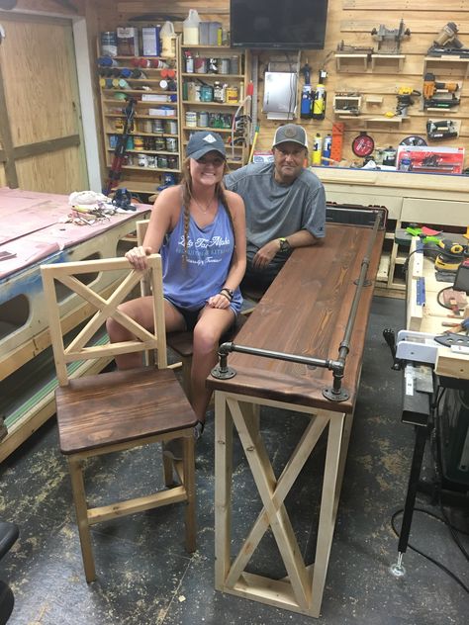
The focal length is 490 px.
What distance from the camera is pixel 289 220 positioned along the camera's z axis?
97.7 inches

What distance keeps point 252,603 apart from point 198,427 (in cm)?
71

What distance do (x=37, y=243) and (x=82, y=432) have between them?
1109mm

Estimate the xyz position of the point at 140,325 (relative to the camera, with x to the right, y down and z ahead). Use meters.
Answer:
(-0.37, 0.05, 1.91)

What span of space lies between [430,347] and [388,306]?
2.40 meters

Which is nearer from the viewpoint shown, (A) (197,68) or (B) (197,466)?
(B) (197,466)

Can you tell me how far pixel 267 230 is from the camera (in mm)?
2531

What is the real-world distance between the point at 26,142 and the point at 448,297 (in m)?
3.67

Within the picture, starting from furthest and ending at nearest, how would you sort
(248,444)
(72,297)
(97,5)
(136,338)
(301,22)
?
(97,5)
(301,22)
(72,297)
(136,338)
(248,444)

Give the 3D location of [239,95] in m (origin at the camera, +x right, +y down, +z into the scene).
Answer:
(0.05, -1.91, 4.31)

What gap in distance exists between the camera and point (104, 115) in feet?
15.6

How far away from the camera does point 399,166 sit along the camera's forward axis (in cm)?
391

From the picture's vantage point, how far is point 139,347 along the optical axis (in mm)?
1850

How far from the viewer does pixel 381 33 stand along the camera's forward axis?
3811 mm

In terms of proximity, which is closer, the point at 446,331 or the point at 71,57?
the point at 446,331

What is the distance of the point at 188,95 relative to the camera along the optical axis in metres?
4.43

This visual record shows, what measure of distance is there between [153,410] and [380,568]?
3.22 feet

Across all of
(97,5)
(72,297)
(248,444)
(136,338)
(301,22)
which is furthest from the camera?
(97,5)

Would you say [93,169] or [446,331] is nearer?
[446,331]

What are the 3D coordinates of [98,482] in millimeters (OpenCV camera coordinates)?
(-578, 721, 2080)

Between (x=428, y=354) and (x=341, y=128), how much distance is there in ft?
10.5

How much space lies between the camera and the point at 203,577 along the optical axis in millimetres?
1690

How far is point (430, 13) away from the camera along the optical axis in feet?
12.3
